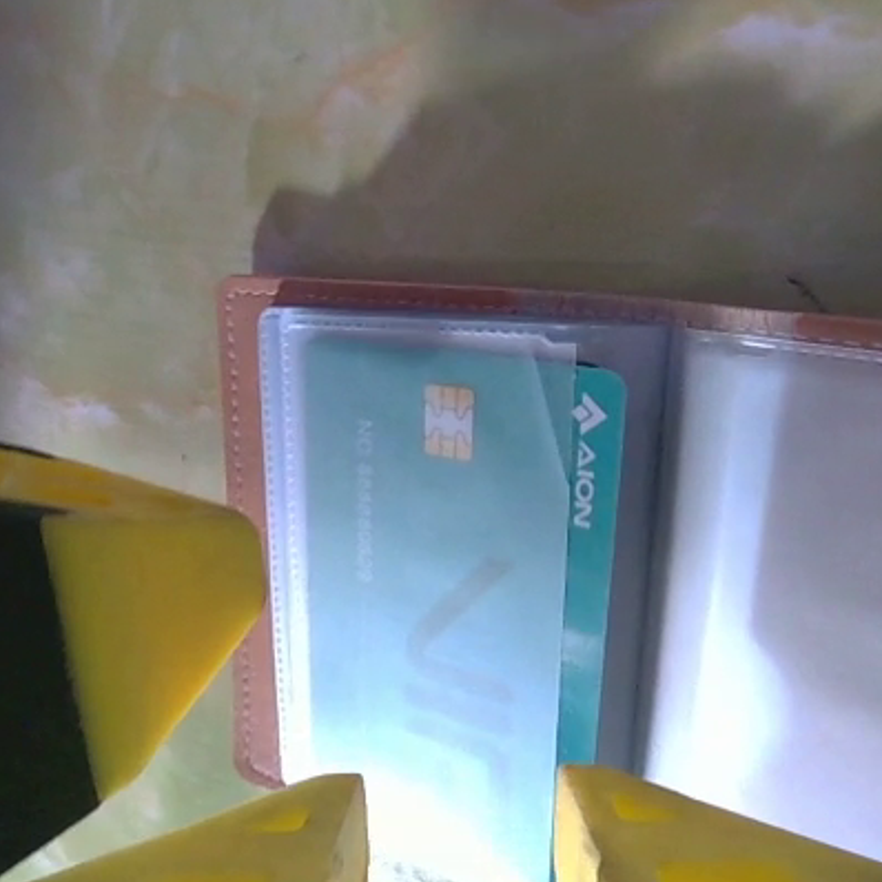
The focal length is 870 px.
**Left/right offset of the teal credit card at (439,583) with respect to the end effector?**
Just about 0.003 metres to the left.

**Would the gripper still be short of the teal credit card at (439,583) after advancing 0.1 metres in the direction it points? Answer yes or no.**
No

